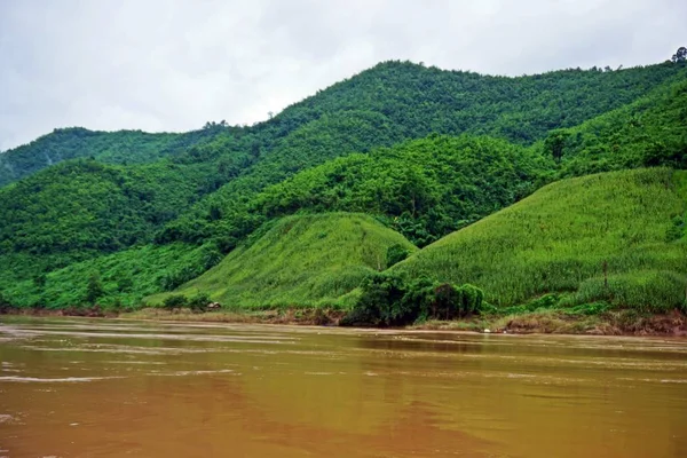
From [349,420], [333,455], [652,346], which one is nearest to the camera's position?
[333,455]

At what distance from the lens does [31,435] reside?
11.0 m

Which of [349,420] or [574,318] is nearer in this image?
[349,420]

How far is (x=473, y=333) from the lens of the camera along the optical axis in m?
54.0

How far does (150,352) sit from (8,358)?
626 cm

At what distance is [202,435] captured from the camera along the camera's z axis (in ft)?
37.3

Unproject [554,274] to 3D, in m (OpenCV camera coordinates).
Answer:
(21.39, 4.58, 64.25)

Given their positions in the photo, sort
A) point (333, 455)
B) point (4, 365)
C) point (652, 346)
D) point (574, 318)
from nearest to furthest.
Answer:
point (333, 455) < point (4, 365) < point (652, 346) < point (574, 318)

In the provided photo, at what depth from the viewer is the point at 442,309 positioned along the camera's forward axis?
6116 cm

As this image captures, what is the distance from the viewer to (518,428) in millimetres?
12641

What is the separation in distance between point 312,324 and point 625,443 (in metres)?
60.4

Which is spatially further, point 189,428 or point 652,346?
point 652,346

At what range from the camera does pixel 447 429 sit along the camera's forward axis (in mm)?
12250

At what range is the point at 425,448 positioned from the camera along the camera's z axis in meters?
10.7

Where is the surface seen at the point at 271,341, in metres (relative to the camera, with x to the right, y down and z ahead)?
(-4.26, 6.72, 37.81)

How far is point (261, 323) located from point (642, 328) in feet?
137

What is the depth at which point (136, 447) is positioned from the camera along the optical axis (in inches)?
411

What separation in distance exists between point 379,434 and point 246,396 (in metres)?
5.07

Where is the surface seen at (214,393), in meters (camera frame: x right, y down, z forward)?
(-3.27, 4.17, 16.11)

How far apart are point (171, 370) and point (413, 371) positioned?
8.27m

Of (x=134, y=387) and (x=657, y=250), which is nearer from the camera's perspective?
(x=134, y=387)

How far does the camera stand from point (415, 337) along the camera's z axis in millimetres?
46938

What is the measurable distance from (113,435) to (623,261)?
59351 millimetres
